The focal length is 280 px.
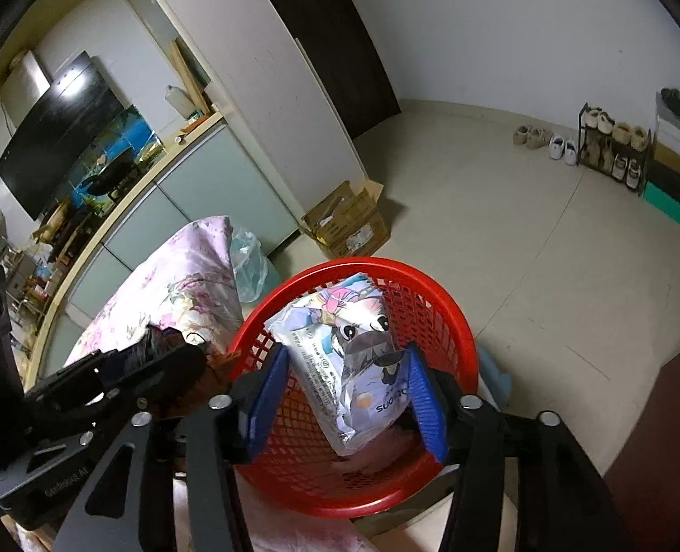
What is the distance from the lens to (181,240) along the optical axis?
16.75 inches

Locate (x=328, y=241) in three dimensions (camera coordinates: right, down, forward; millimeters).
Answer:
(-43, -128, 1029)

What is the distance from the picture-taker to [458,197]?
1.162 meters

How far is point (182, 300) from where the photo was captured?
0.303 meters

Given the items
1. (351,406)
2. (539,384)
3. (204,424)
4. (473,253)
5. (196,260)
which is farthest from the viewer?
(473,253)

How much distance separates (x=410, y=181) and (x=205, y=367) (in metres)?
1.436

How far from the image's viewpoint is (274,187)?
3.980ft

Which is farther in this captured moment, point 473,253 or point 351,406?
point 473,253

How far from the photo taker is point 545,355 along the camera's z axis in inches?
25.17

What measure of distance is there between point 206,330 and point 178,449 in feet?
0.747

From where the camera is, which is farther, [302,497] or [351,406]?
[302,497]

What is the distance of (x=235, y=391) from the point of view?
0.082 m

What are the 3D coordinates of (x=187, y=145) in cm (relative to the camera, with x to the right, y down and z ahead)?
(-61.8, -53.2, 91.6)

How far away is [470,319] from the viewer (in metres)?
0.827

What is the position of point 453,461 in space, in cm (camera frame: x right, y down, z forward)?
(3.0, 5.0, 5.8)

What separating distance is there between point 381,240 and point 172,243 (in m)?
0.876

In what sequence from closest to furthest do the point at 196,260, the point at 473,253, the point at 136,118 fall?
the point at 196,260 → the point at 473,253 → the point at 136,118

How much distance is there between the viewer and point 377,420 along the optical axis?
0.108 metres

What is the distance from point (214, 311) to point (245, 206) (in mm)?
1016

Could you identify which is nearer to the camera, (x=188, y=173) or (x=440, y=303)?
(x=440, y=303)

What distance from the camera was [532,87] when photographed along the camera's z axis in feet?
3.351

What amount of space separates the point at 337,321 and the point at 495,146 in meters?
1.634

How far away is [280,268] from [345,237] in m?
0.449
